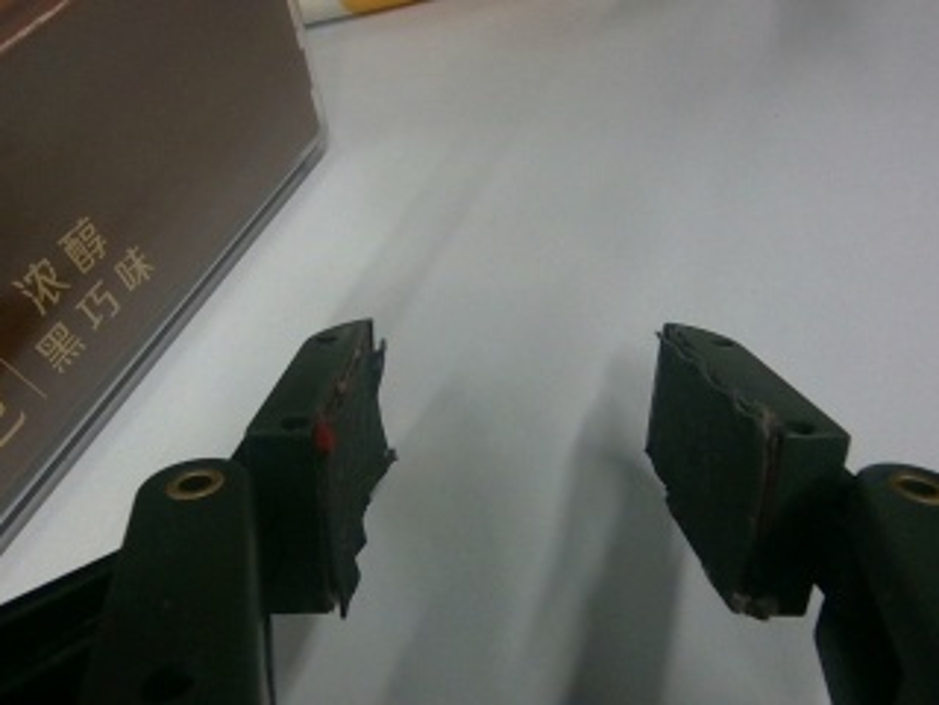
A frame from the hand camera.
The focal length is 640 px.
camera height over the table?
roughly 107 mm
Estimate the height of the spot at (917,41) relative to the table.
roughly 0 mm
